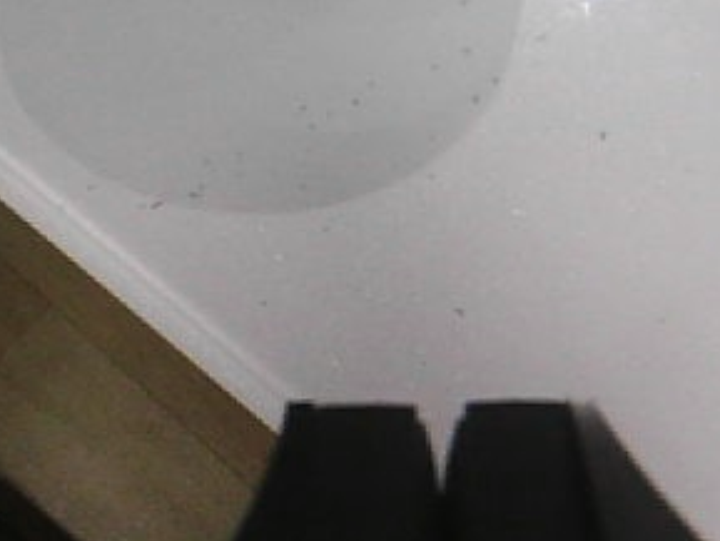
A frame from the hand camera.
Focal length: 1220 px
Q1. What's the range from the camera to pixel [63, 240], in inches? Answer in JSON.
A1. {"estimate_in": 12.4}

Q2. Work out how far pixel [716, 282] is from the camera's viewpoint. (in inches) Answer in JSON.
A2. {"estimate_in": 12.2}

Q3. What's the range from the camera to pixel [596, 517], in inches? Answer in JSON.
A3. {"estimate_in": 3.8}

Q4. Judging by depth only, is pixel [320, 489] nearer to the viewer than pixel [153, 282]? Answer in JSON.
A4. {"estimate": true}

